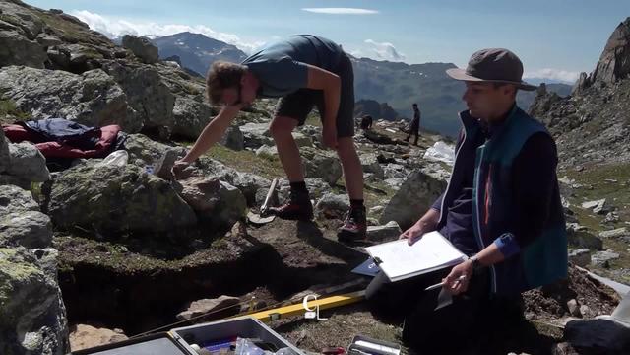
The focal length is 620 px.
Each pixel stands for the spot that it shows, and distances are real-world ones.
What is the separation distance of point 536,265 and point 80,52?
23.7m

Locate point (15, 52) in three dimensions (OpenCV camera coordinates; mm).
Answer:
(-8113, -3371, 16781)

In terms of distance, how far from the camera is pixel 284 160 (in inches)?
318

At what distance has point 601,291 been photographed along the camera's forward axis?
7.36m

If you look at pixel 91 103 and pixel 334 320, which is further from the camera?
pixel 91 103

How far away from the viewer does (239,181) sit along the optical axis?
372 inches

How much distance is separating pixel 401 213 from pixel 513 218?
16.1 feet

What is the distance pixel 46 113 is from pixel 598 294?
9.41 m

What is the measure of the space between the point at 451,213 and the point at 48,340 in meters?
3.86

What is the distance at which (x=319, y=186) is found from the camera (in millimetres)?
12445

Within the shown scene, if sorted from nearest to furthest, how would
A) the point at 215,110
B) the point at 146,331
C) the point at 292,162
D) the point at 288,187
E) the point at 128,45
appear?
1. the point at 146,331
2. the point at 292,162
3. the point at 288,187
4. the point at 215,110
5. the point at 128,45

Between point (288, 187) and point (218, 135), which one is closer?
point (218, 135)

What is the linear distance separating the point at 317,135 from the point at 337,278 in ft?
62.1

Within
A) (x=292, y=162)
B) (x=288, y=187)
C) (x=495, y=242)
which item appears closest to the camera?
(x=495, y=242)

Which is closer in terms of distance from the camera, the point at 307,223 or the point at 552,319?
the point at 552,319

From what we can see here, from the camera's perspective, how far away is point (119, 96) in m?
11.6

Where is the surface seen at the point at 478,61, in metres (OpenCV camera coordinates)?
(1.38, -0.97, 5.21)

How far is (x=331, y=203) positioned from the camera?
9.27 meters

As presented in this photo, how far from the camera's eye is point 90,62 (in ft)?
75.7

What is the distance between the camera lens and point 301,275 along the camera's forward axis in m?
7.08

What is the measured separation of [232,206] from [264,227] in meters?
0.53

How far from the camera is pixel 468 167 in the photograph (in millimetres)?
6008

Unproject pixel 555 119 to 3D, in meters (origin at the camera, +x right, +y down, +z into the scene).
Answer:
(25.35, -6.07, 65.31)
